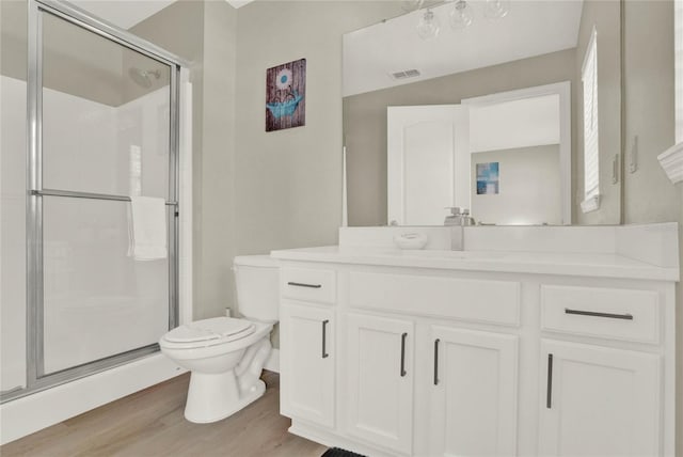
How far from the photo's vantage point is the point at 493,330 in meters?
1.17

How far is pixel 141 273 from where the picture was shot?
2.36 m

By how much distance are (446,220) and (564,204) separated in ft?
1.62

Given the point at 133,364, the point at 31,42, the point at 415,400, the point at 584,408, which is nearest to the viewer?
the point at 584,408

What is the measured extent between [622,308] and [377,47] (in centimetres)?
173

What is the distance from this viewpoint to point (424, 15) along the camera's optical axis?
185 cm

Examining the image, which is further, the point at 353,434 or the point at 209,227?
the point at 209,227

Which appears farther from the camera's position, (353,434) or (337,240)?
(337,240)

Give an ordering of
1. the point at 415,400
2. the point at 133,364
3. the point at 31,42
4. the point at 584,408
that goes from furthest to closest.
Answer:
1. the point at 133,364
2. the point at 31,42
3. the point at 415,400
4. the point at 584,408

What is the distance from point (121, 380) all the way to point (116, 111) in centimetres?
167

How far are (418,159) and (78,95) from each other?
6.97 ft

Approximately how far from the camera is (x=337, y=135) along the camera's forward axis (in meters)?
2.15

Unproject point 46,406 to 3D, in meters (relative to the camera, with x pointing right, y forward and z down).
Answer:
(-1.42, 1.72, 0.85)

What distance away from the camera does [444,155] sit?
1784 millimetres

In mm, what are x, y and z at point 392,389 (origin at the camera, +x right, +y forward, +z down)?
(191, 1353, 606)

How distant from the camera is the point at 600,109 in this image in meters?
1.46

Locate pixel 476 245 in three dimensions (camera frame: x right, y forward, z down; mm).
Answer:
(647, 1719, 79)

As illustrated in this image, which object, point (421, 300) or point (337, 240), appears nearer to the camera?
point (421, 300)

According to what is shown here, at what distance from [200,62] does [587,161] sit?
7.71 feet

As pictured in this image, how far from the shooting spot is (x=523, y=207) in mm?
1621

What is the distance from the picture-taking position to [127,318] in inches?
89.9

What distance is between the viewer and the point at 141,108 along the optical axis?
241 cm

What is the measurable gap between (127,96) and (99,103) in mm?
172
